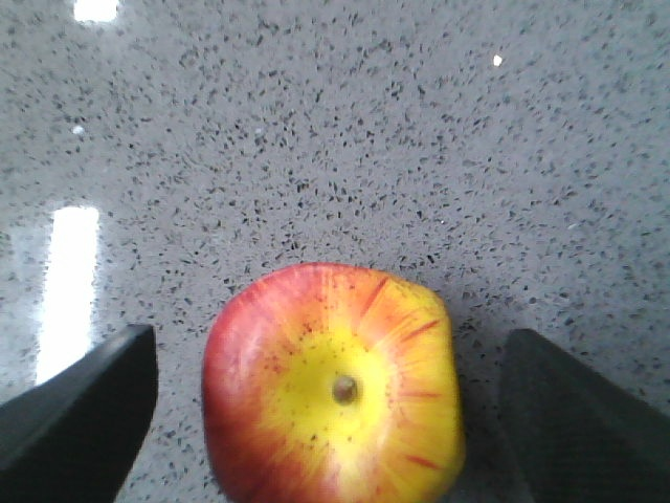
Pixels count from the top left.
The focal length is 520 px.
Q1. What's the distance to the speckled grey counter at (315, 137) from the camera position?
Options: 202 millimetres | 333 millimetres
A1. 202 millimetres

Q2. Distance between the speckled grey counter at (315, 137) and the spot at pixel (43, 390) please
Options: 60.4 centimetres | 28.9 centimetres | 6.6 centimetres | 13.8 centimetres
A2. 13.8 centimetres

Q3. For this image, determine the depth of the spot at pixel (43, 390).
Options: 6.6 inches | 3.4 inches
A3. 3.4 inches

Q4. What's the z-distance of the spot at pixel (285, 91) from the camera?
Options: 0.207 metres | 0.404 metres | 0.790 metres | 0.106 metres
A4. 0.207 metres

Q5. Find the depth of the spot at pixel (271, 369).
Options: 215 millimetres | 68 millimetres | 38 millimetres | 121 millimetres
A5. 121 millimetres

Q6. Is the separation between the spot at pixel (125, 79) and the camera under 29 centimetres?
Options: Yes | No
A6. Yes

